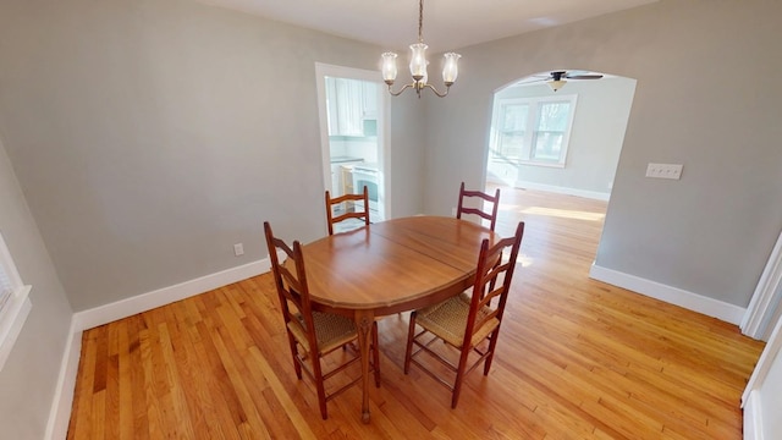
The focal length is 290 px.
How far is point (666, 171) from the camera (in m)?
2.355
